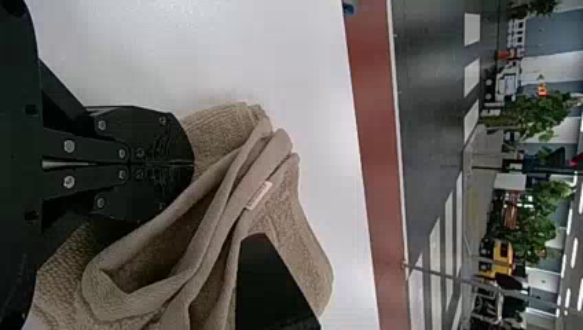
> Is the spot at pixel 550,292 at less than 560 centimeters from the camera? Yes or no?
No
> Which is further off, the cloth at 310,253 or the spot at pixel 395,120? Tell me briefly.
The spot at pixel 395,120, I'd say.
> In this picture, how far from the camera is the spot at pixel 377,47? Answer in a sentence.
It's about 240.0 centimeters away.
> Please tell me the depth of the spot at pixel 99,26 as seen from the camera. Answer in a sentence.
It's roughly 17.5 centimeters from the lens.
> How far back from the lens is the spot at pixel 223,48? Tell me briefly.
Somewhere near 23.6 centimeters.
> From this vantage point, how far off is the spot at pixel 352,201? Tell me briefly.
Somewhere near 42.0 centimeters.
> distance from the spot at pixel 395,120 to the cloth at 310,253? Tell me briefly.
approx 271.5 centimeters
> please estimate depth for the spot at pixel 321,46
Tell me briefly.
Roughly 33.6 centimeters.
